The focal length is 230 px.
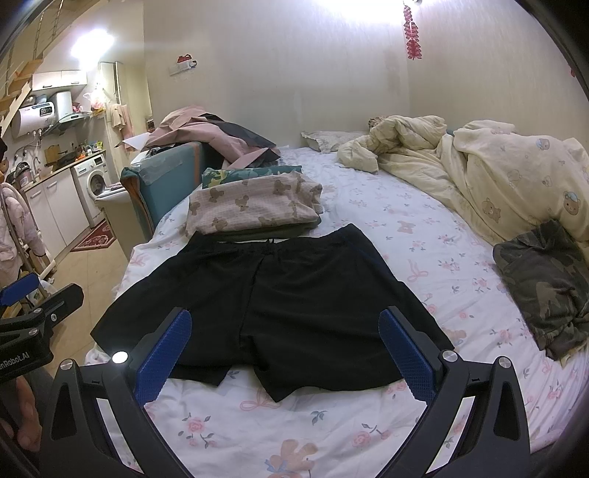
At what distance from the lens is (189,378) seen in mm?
243

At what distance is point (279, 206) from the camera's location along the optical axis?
20.98 inches

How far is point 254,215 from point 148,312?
1.042 feet

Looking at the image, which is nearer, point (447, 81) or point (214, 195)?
point (214, 195)

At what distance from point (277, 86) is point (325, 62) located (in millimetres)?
407

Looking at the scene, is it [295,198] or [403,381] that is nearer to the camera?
[403,381]

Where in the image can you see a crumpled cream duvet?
[497,177]

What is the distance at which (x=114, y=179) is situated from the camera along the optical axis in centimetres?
214.1

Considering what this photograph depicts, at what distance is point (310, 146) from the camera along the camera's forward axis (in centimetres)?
146.0

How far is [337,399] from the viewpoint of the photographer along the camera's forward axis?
0.710 ft

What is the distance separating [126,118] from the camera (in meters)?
2.032

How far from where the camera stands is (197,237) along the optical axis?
0.516 m

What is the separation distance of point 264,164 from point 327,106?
757 millimetres

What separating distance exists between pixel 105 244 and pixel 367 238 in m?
2.096

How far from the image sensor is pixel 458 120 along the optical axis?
0.875 m

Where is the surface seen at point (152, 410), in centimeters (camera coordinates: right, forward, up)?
(-17.2, 19.2, -21.1)

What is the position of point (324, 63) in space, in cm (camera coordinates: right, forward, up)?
(26.0, 121.4, 130.0)

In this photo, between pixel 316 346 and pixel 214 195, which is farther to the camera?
pixel 214 195

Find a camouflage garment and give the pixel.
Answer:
(545, 283)
